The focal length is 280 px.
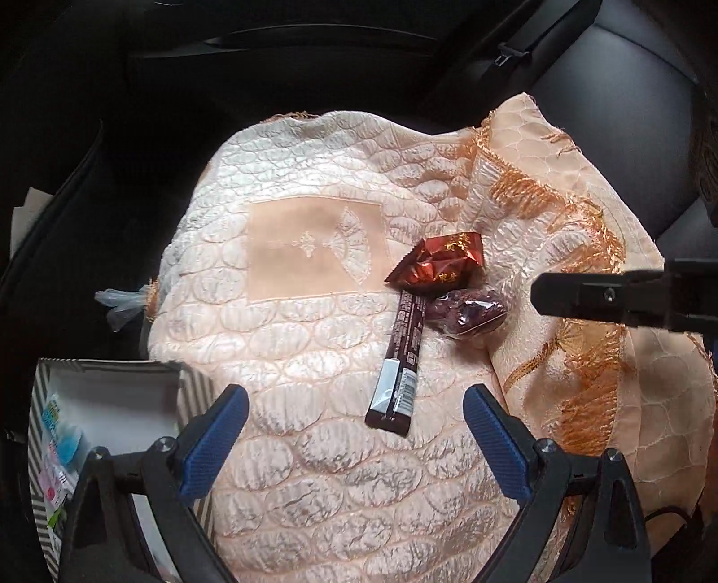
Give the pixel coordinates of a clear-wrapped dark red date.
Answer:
(469,316)

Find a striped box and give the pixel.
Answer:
(112,404)

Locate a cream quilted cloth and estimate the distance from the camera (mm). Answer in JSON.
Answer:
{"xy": [314, 350], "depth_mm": 188}

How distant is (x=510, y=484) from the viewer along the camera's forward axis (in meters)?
0.061

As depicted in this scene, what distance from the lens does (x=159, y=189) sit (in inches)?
18.56

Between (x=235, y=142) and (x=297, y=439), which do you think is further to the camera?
(x=235, y=142)

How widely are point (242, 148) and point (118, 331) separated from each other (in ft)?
1.113

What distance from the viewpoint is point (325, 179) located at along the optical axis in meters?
0.263

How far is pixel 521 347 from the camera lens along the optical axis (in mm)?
155

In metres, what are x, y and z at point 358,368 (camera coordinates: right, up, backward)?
(0.003, -0.040, -0.178)

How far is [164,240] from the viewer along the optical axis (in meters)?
0.509

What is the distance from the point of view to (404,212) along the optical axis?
287mm

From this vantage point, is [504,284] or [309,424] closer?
[309,424]

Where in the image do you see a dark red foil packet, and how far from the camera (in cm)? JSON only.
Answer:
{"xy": [438, 265], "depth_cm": 23.2}

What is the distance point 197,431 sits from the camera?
7.3 cm

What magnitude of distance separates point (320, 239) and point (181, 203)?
506 millimetres

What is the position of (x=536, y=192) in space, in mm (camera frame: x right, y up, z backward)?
(164, 104, -194)

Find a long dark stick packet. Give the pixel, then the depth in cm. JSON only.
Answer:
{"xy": [397, 363], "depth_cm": 17.6}

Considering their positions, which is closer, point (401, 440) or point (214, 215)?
point (401, 440)

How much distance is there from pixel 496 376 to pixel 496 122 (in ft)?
0.935

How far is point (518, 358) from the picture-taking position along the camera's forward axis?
15.4 centimetres

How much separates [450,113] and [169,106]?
0.533 m
